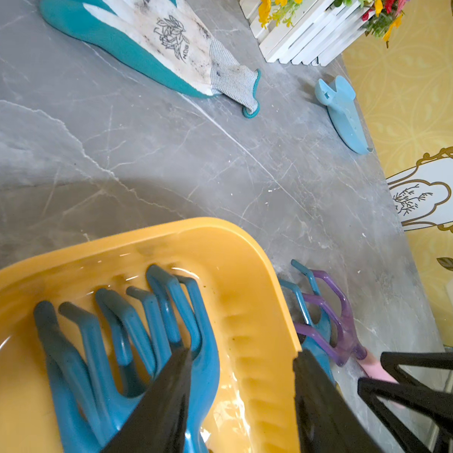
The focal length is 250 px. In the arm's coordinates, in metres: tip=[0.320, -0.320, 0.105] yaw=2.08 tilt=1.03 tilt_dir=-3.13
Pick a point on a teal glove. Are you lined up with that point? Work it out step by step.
Teal glove: pixel (154, 33)
Going straight down, the gripper lands at: (144, 348)
Offset right in the image ≈ -0.030 m (measured parallel to the ground, though from here the point appears right of the landing spot)
Offset up in the image ≈ 0.241 m
Image right, in the arm's axes = (cos(yaw), sin(yaw)) = (cos(2.08), sin(2.08)) = (-0.487, 0.873)
Image up, in the arm's axes = (-sin(yaw), cos(yaw)) = (-0.873, -0.487)
Move = offset right · image right + offset up · image up = -0.030 · (-0.487, 0.873) + 0.241 · (-0.873, -0.487) = (-0.196, -0.144) m
Goal = tip + move = (0.320, -0.320) + (-0.196, -0.144) = (0.124, -0.464) m
Length of the move = √((-0.196)² + (-0.144)²) = 0.243 m
Lined up (within 0.02 m)? 0.243 ≥ 0.02, so no
